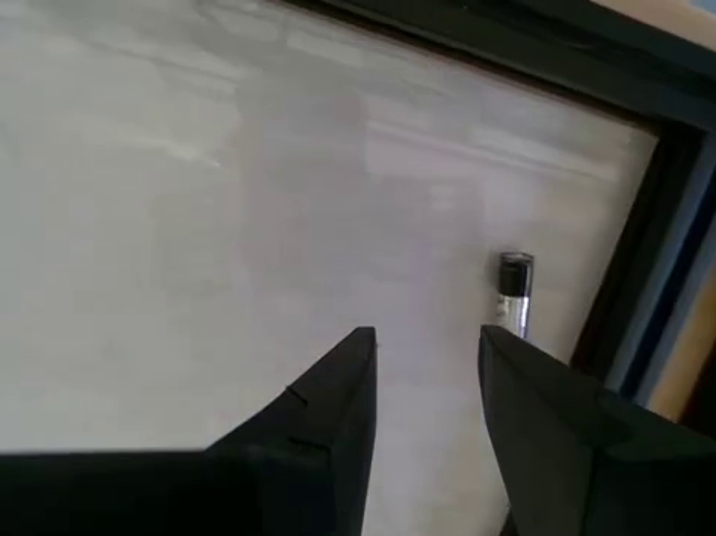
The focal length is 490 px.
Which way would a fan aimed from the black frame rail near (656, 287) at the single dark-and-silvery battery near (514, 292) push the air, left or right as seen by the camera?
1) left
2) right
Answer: 1
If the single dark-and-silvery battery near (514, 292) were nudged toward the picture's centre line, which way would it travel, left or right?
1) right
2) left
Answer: 2
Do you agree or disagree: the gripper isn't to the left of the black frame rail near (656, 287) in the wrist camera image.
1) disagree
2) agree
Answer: 1
